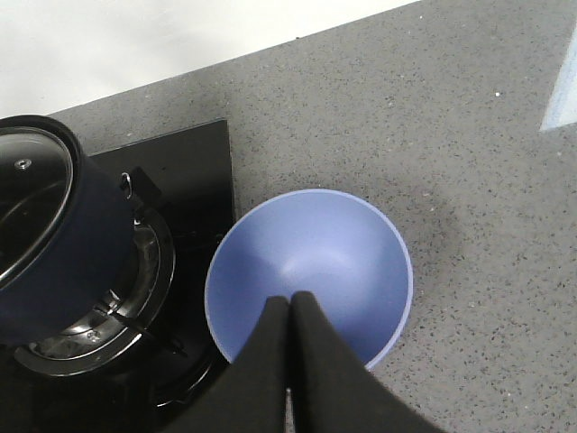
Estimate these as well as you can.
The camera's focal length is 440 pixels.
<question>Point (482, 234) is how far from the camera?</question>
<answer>Approx. 37.4 centimeters</answer>
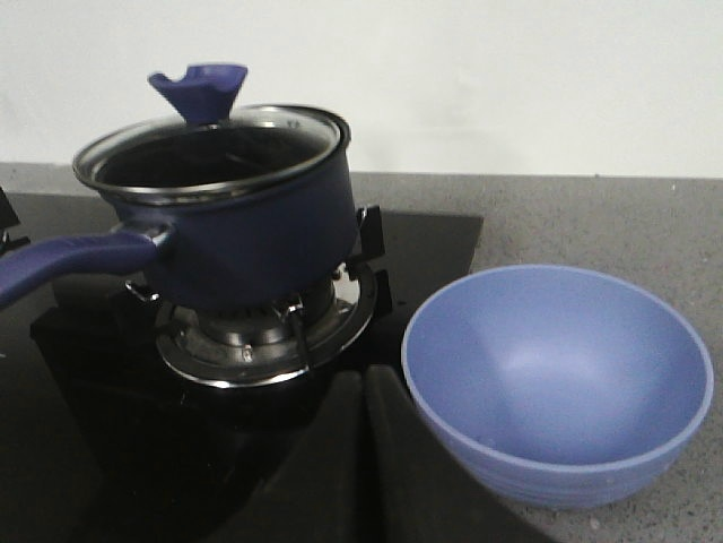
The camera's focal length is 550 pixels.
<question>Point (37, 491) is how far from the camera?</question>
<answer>Approx. 33.7 centimeters</answer>
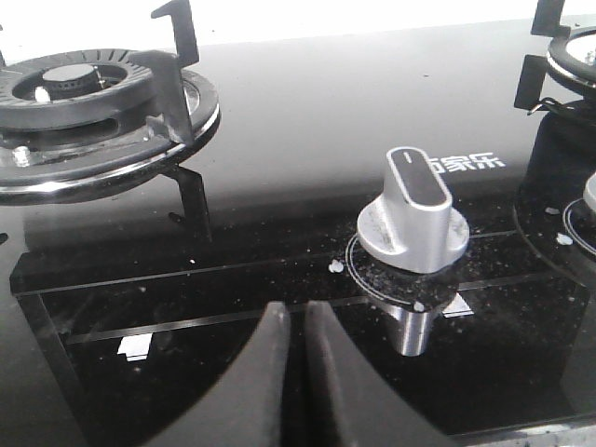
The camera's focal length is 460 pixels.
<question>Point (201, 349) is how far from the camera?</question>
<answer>Approx. 15.9 centimeters</answer>
